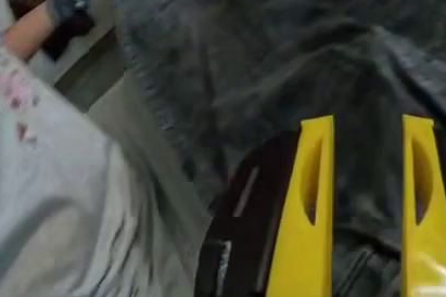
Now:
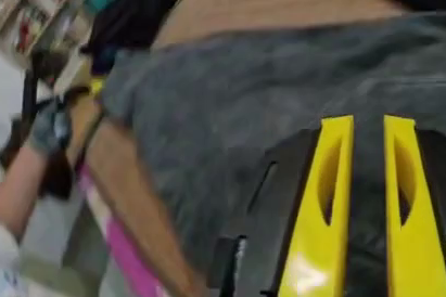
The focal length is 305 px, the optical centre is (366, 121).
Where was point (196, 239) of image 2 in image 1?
[271, 19]
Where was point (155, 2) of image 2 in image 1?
out of view
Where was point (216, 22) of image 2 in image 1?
out of view
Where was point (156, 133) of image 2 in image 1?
out of view
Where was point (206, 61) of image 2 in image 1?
out of view
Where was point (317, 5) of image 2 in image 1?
out of view
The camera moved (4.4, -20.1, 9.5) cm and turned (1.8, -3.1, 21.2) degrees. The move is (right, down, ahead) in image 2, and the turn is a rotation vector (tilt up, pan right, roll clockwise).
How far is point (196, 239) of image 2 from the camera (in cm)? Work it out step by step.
In image 1: (271, 19)
Lens distortion: too large to triangulate
Depth ≈ 29.4 cm
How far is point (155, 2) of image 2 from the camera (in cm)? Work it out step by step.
In image 1: out of view, so can't triangulate
Depth ≈ 69.9 cm
